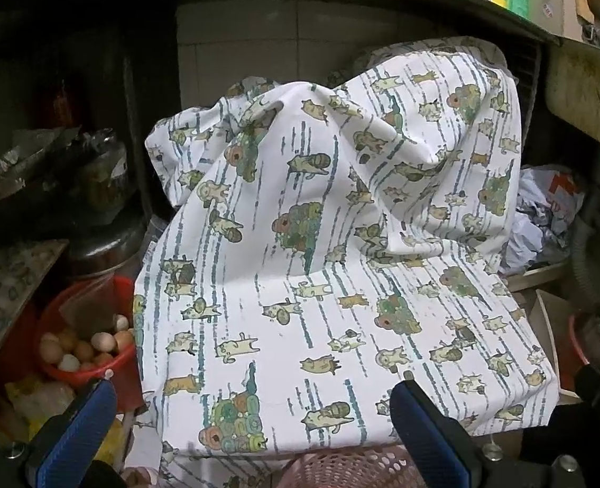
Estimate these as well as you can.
(1) Distance from camera: which is greater, the spot at (428, 427) or the spot at (381, 379)?
A. the spot at (381, 379) B. the spot at (428, 427)
Solution: A
(2) how far away is the spot at (513, 256) from the camera in this shot
A. 63.6 cm B. 136.5 cm
Solution: A
(3) From this vantage point, how far off is the spot at (435, 481)?
A. 11.4 cm B. 6.7 cm
Solution: B
(4) How far off is the spot at (428, 427) from the spot at (372, 204)?
A. 22.1 cm B. 68.2 cm C. 38.8 cm
Solution: C
